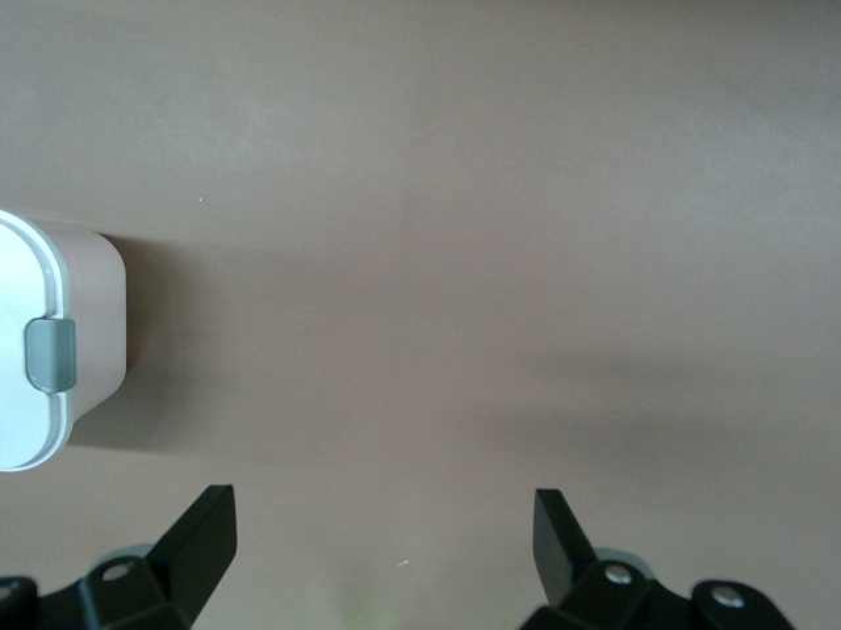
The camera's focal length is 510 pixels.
**Please estimate the fingertips' distance from the lid. In cm, please.**
40.7

